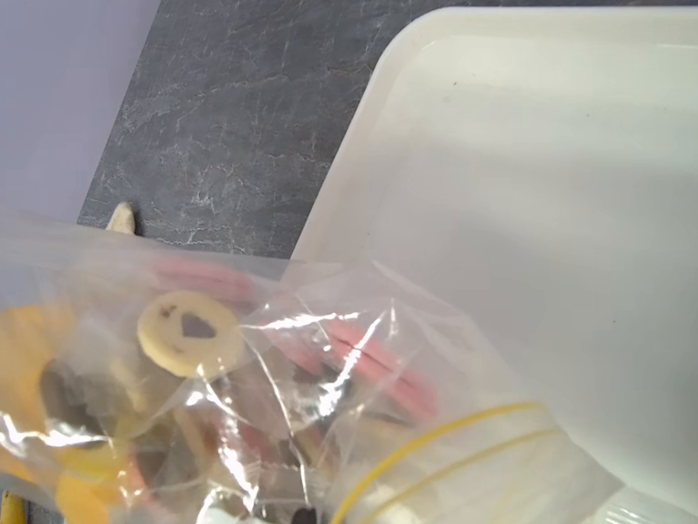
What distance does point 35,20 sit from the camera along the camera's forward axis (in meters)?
0.415

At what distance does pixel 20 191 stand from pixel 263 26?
1.038 ft

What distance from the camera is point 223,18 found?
372mm

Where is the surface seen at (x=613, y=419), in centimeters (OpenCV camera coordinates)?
(8.9, 5.1, 15.0)

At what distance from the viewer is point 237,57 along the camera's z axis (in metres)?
0.346

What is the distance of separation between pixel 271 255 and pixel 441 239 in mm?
114

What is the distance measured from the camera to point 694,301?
0.484ft

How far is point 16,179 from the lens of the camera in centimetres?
42.7

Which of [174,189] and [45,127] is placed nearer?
[174,189]

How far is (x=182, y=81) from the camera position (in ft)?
1.272

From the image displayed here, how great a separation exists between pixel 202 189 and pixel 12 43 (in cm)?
27.5

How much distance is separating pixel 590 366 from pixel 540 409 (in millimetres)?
22

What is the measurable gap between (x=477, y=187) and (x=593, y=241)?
2.02 inches

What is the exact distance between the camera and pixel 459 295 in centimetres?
18.9

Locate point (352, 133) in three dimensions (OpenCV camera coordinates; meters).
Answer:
(0.001, -0.061, 0.226)

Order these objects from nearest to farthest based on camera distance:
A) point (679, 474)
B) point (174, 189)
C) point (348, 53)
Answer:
point (679, 474), point (348, 53), point (174, 189)

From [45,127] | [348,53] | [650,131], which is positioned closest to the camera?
[650,131]

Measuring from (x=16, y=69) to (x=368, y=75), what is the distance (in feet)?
1.264

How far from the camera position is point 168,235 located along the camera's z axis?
13.35 inches

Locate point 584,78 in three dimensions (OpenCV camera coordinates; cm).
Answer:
(9.2, -6.7, 18.3)

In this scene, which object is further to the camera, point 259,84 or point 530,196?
point 259,84

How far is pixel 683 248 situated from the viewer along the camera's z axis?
15.3 cm

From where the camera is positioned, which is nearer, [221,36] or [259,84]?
[259,84]
